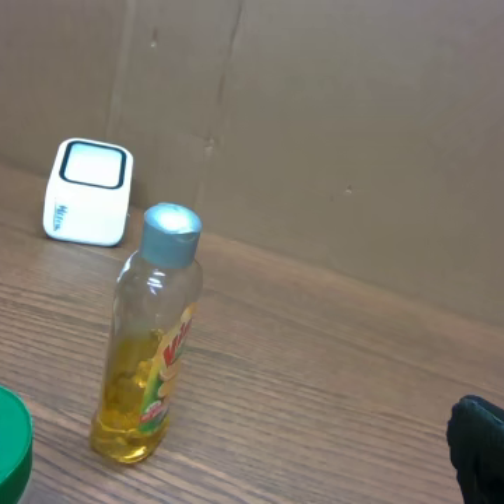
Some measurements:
[request] Which side of the bottle seen at (160, 277), right or left as the camera sees it, would you poke so that it slides closer to the green-lidded jar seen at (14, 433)?
[reply] Right
[request] If someone who confuses left with right were asked to point at the object on the right here, which would they point at, the bottle seen at (160, 277) or the green-lidded jar?
[reply] The green-lidded jar
[request] Would the white barcode scanner take up more of the picture if it were relocated to the green-lidded jar's position?
[reply] Yes
[request] If the white barcode scanner and the bottle seen at (160, 277) were lined up directly in front of the lens without changing how far each is from it, which would stay fully visible, the white barcode scanner or the bottle seen at (160, 277)?
[reply] The bottle
[request] As a diptych made by cutting this image in two, which panel shows the white barcode scanner, right or left?
[reply] Left
[request] If the white barcode scanner swapped spots with whatever lies at the centre of the frame, would the centre item head right or left?
[reply] Left
